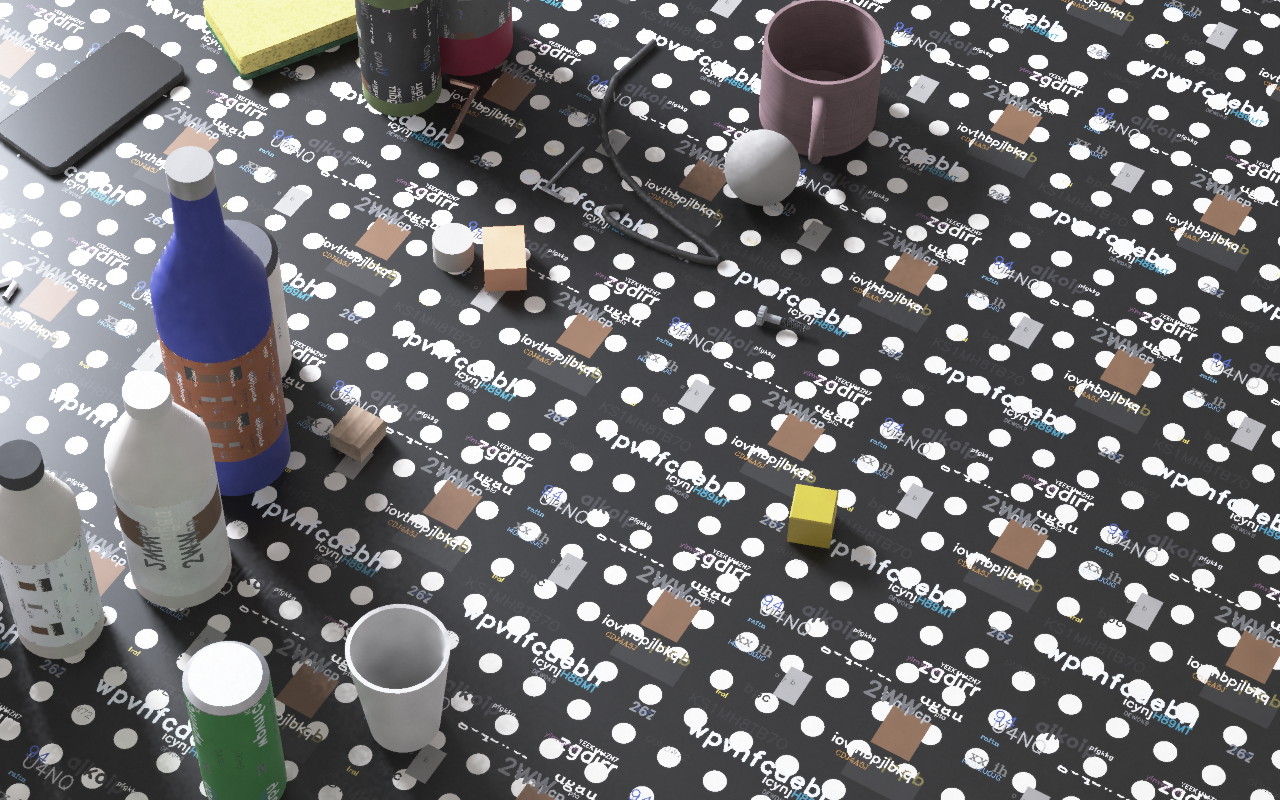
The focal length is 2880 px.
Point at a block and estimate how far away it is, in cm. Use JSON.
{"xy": [357, 433], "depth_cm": 200.4}
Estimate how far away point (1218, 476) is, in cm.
201.4
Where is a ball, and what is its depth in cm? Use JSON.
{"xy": [762, 167], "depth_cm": 211.5}
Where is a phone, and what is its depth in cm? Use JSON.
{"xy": [90, 103], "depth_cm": 219.9}
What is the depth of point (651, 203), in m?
2.151
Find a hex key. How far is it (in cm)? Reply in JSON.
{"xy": [559, 174], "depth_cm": 217.0}
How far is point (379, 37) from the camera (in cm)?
214.1
